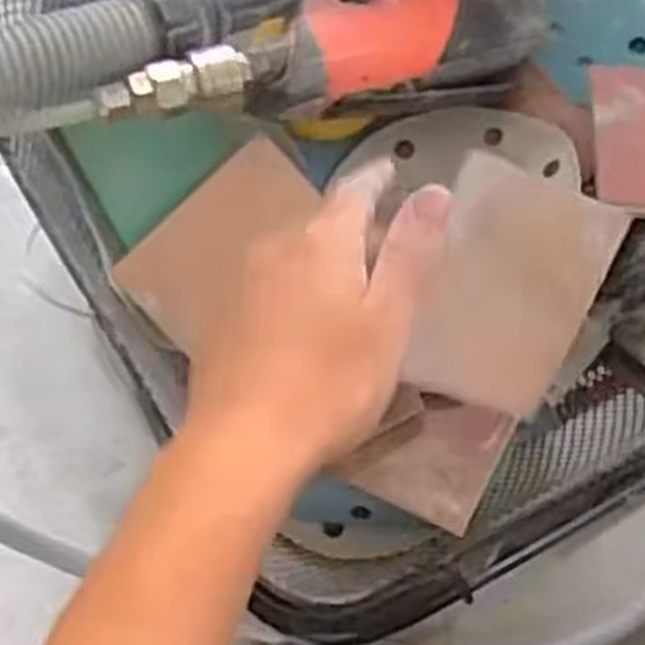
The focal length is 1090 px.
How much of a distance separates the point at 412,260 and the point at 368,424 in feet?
0.216

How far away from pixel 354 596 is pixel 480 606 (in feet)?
2.538

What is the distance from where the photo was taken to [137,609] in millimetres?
333

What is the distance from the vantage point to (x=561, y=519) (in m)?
0.522

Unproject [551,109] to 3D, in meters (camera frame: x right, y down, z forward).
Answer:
(0.118, -0.108, 0.563)

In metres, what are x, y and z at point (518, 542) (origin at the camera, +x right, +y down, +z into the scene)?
(0.094, 0.106, 0.517)

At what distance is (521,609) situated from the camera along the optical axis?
1.235 m

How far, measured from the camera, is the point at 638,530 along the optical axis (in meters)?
1.243

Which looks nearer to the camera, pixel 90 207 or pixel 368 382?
pixel 368 382

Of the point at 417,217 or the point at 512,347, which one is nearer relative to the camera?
the point at 417,217

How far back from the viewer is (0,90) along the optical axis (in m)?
0.463

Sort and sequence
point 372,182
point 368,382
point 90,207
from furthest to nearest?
point 90,207 > point 372,182 > point 368,382

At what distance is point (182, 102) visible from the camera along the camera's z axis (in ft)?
1.550

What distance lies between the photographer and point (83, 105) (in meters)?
0.467

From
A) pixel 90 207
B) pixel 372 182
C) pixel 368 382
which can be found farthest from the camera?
pixel 90 207

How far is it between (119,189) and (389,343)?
199 millimetres

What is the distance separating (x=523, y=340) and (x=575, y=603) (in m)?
0.849

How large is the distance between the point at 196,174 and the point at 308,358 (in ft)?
0.612

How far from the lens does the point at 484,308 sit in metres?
0.481

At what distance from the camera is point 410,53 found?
1.643ft

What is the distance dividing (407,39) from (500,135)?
79 mm

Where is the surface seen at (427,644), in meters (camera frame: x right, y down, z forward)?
(0.121, 0.372, 1.235)

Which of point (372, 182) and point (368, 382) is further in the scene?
point (372, 182)
